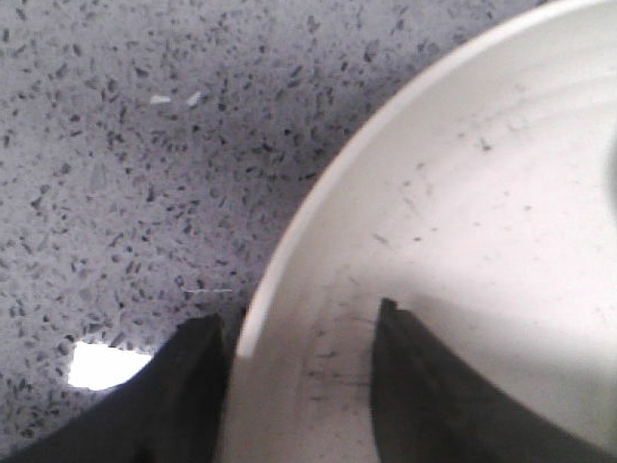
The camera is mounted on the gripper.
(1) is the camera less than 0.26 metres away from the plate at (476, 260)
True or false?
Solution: true
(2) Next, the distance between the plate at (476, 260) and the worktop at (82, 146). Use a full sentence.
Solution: The distance of the plate at (476, 260) from the worktop at (82, 146) is about 0.10 metres.
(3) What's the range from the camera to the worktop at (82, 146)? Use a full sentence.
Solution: Relative to the camera, the worktop at (82, 146) sits at a depth of 0.13 metres.
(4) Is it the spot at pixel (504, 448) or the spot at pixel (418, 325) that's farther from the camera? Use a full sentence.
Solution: Of the spot at pixel (504, 448) and the spot at pixel (418, 325), the one with the larger depth is the spot at pixel (418, 325).
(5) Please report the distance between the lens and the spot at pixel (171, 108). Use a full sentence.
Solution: From where the picture was taken, the spot at pixel (171, 108) is about 0.13 metres away.
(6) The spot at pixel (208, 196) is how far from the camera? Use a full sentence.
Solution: The spot at pixel (208, 196) is at a depth of 0.13 metres.
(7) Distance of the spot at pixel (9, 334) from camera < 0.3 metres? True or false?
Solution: true
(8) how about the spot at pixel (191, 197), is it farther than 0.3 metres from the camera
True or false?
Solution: false
